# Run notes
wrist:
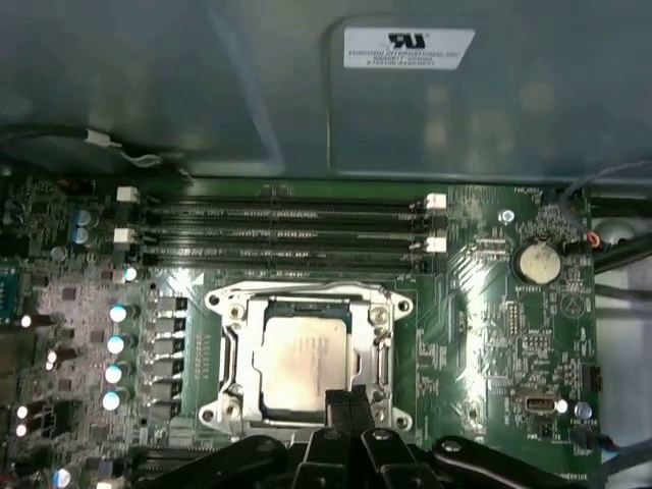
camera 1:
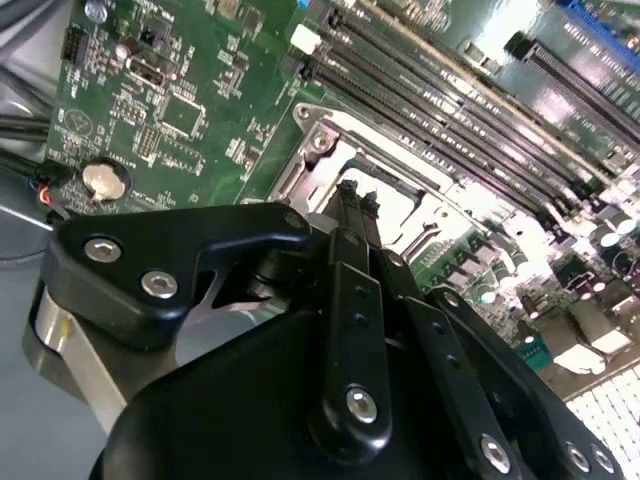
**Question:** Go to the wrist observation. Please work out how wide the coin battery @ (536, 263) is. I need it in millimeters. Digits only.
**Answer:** 24

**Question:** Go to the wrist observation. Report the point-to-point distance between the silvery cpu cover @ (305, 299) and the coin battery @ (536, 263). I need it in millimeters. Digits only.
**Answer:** 114

